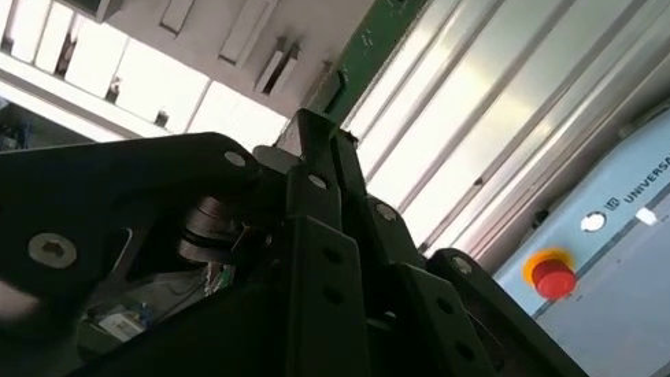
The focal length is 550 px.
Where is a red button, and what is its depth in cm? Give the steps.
Location: (554, 281)
Endpoints: (535, 288), (571, 270)
Apparent span = √((571 - 535)² + (288 - 270)²) = 40 px
True span ≈ 2.8 cm
Depth = focal length × true span / apparent span = 550 × 2.8 / 40 = 38.5 cm
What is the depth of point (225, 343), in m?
0.08
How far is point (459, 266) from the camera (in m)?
0.12
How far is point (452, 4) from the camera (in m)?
0.35
